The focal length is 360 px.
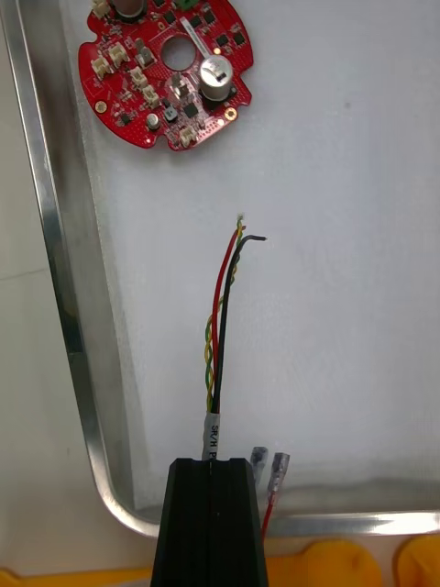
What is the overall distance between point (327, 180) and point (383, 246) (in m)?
0.047

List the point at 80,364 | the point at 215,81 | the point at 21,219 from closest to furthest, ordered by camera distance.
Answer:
the point at 215,81
the point at 80,364
the point at 21,219

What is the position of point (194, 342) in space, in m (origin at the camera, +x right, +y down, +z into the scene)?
(-0.010, 0.029, 0.214)

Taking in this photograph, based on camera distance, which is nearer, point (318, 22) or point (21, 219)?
point (318, 22)

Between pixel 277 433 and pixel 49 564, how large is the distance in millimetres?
200

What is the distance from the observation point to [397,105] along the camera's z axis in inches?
7.29

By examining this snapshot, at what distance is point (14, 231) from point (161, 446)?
0.539ft

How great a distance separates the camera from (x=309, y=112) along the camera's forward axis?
0.191 m

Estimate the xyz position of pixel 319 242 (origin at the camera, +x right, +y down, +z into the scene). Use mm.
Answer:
(59, -28, 199)

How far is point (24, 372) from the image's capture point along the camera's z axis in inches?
9.54

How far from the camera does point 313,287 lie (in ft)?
0.663

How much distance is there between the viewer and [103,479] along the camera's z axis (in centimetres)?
20.3

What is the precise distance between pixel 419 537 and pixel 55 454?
0.239 m

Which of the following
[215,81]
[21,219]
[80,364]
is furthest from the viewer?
[21,219]

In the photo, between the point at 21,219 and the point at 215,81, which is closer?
the point at 215,81

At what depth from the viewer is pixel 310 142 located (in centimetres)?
19.3

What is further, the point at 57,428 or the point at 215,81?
the point at 57,428

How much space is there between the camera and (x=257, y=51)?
19.0 centimetres

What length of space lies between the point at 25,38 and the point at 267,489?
27.6 centimetres

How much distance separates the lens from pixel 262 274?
20.5 centimetres

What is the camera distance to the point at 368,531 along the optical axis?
0.190 meters

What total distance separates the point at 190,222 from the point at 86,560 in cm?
24.8

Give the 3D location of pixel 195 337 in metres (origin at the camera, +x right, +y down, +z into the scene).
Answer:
(-0.010, 0.026, 0.214)
